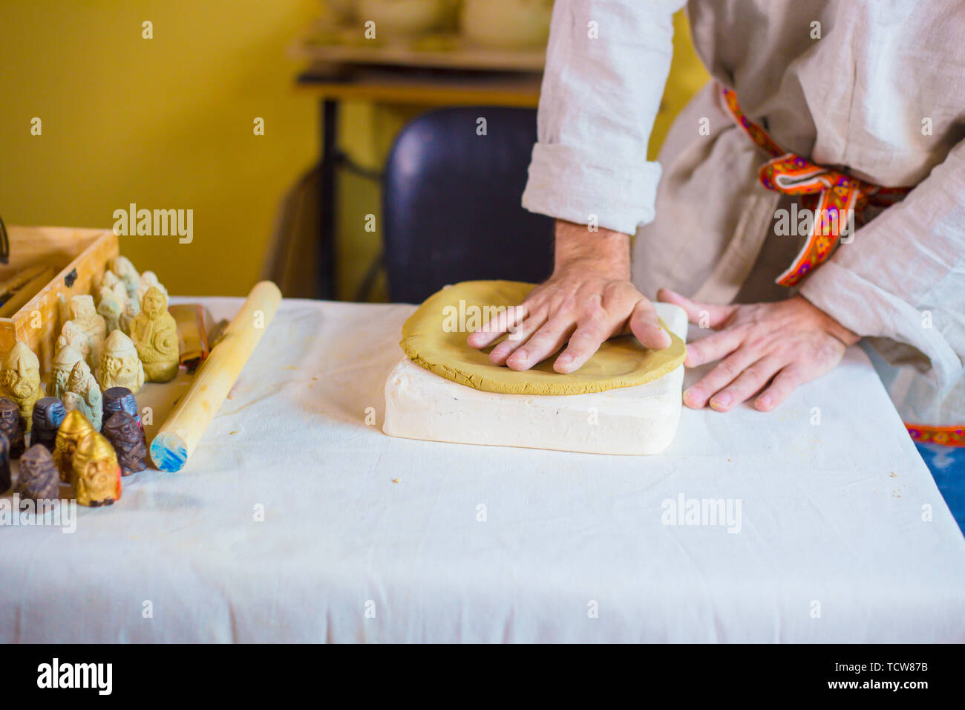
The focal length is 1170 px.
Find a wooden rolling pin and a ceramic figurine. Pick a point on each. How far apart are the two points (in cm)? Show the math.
Wooden rolling pin: at (214, 379), depth ≈ 114.2 cm
Ceramic figurine: at (155, 337), depth ≈ 118.3 cm
Gap across the image ≈ 8.1 cm
Depth gap = 118.3 - 114.2 = 4.1 cm
Distance = √(gap across the image² + depth gap²) = √(8.1² + 4.1²) = 9.1 cm
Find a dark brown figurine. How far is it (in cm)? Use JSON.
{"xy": [126, 443], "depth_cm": 105.4}
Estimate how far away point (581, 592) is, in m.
0.973
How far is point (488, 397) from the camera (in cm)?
110.3
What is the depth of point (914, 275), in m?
1.227
